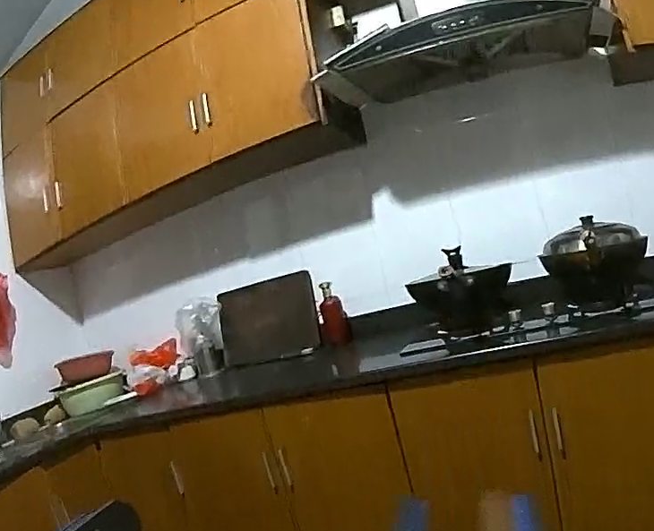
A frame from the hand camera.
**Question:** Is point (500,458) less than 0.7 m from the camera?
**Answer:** No.

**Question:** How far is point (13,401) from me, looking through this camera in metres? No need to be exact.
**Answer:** Measured from the camera, point (13,401) is 2.1 m away.

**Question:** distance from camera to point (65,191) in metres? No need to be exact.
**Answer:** In this image, the depth of point (65,191) is roughly 2.1 m.

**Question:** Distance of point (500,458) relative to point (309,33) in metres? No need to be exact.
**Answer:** The real-world distance between point (309,33) and point (500,458) is approximately 1.4 m.

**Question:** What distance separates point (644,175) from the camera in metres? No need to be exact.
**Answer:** The camera's distance to point (644,175) comes out to 1.6 m.

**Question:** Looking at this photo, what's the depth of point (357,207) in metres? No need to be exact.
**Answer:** The camera's distance to point (357,207) comes out to 2.0 m.

